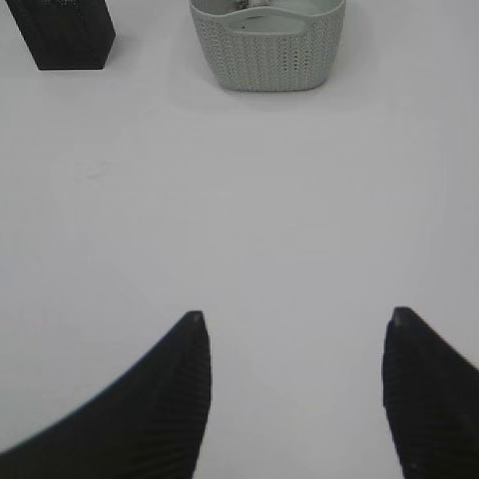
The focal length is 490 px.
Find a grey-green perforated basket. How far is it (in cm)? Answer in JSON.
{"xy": [278, 47], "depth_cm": 46.1}
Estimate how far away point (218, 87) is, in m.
0.523
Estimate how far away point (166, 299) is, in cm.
37.0
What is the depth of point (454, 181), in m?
0.440
